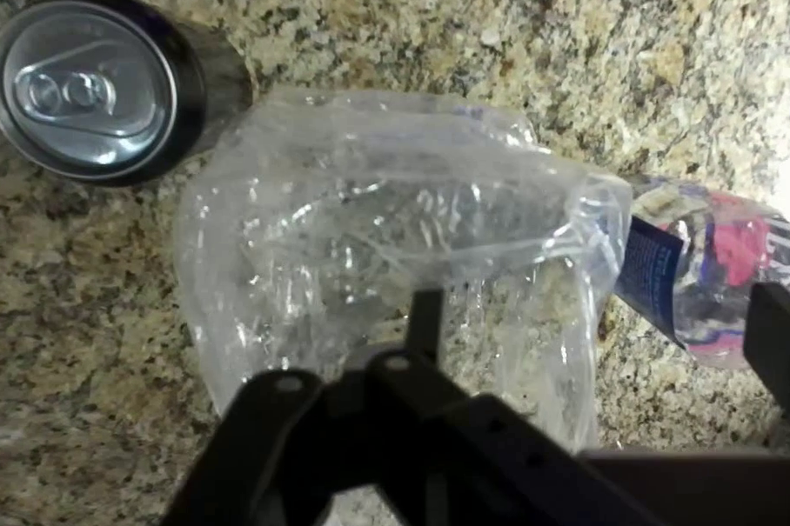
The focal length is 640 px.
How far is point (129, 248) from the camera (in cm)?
32.7
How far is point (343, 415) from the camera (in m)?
0.112
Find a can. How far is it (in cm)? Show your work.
Location: (117, 83)
Edge pixels: (79, 180), (147, 5)
Apparent size = sqrt((147 - 79)^2 + (180 - 5)^2) = 188 px
Physical size: about 6.0 cm
Distance = focal length * physical size / apparent size = 640 * 6.0 / 188 = 20.4 cm
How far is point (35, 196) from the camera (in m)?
0.313
